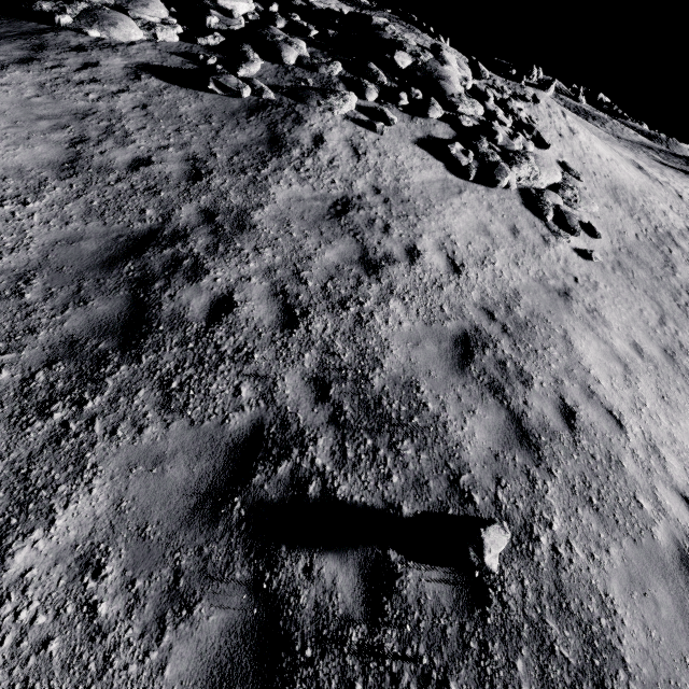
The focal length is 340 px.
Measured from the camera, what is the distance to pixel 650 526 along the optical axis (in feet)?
15.4

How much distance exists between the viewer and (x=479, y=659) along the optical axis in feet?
10.9

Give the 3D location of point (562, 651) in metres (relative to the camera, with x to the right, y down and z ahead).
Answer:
(2.21, 3.12, 3.49)

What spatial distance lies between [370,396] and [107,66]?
1064 cm

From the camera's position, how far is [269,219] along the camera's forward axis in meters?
6.84

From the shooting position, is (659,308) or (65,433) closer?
(65,433)

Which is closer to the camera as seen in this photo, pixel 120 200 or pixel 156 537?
pixel 156 537

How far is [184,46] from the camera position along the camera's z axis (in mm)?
10195

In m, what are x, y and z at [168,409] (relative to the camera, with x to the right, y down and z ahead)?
(-2.14, 0.79, 4.18)

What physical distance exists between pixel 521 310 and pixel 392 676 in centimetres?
665

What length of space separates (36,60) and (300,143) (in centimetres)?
631

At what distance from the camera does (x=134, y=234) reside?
589cm

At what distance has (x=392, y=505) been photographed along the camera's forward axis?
4074 millimetres

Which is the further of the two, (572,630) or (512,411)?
(512,411)

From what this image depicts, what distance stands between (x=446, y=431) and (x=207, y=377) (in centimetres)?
334

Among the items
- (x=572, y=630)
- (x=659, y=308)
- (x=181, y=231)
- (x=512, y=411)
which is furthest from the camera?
(x=659, y=308)

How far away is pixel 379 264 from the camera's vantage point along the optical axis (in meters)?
6.86

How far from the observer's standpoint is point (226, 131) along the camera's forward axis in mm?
8234

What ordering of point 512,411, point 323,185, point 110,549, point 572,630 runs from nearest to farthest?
1. point 110,549
2. point 572,630
3. point 512,411
4. point 323,185

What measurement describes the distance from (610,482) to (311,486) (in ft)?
14.4

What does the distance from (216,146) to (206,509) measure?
7.66 metres

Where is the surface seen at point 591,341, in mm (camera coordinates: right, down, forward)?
(5359, -58, 7473)

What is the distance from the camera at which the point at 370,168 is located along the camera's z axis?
899 centimetres
